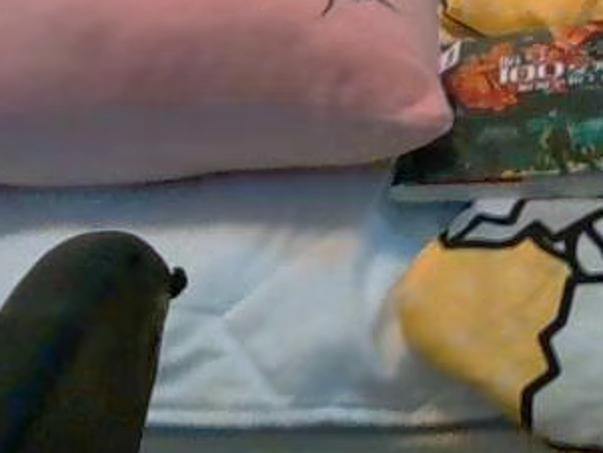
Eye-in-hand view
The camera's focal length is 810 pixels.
### Determine whether the spot at pixel <65, 207> or the spot at pixel <573, 353> is closer to the camera.
the spot at pixel <573, 353>

### How much distance separates the camera from the book at <545, 107> (millimeters)? No need to be exact.
471 mm

### Camera distance of the spot at pixel <67, 95> (millimeters)? No need to be exact.
416 mm

### Seen from the camera, which is farther off, the spot at pixel <591, 231> or the spot at pixel <321, 177>?
the spot at pixel <321, 177>

### What's the camera's distance to the spot at pixel <495, 379> (millimeters)? No need to be exact.
372 mm

